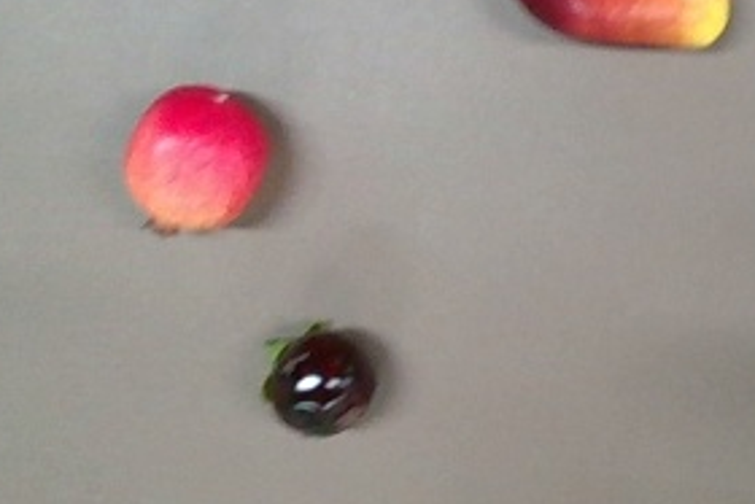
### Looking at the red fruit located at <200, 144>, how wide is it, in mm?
about 73 millimeters

